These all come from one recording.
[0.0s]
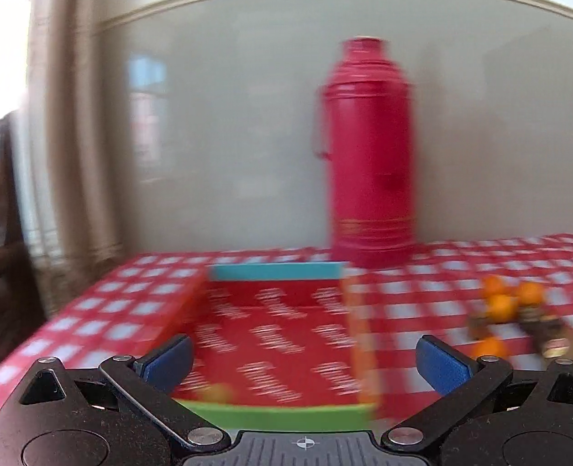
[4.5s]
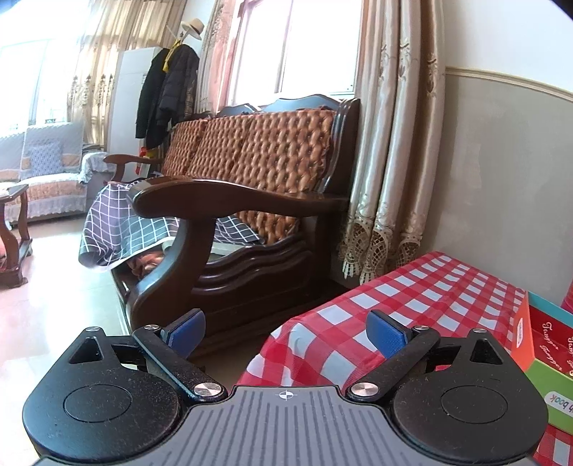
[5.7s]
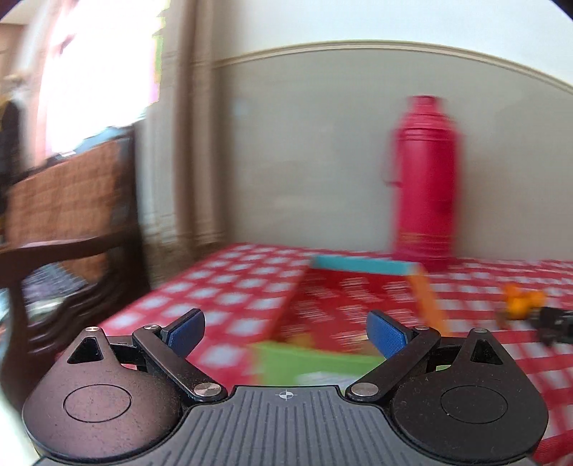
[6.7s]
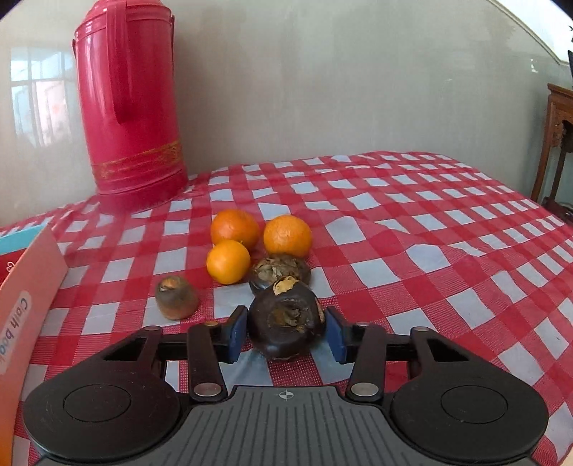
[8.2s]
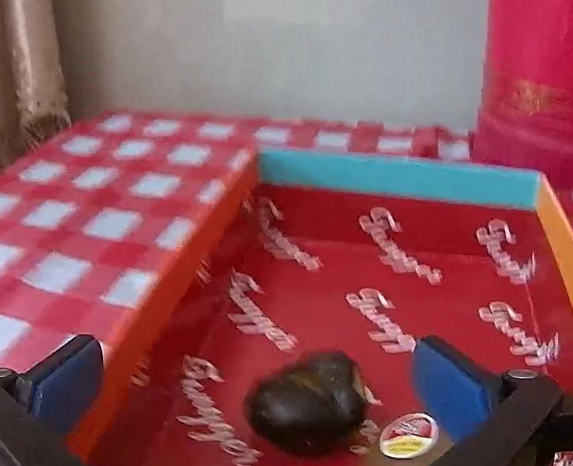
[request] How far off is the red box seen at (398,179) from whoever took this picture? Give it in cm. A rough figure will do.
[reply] Approx. 31 centimeters
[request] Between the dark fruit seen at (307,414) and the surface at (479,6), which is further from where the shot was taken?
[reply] The surface at (479,6)
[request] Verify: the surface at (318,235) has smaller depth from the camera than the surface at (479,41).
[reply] Yes
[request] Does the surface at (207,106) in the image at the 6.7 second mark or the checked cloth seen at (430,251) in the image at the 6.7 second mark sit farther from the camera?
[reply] The surface at (207,106) in the image at the 6.7 second mark
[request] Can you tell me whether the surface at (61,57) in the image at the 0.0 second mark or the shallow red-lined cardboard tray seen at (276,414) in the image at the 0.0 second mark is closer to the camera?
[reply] The shallow red-lined cardboard tray seen at (276,414) in the image at the 0.0 second mark
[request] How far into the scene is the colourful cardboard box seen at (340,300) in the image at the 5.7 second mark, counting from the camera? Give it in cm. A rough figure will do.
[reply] Approx. 38 centimeters
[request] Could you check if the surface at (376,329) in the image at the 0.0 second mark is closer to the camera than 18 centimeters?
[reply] No
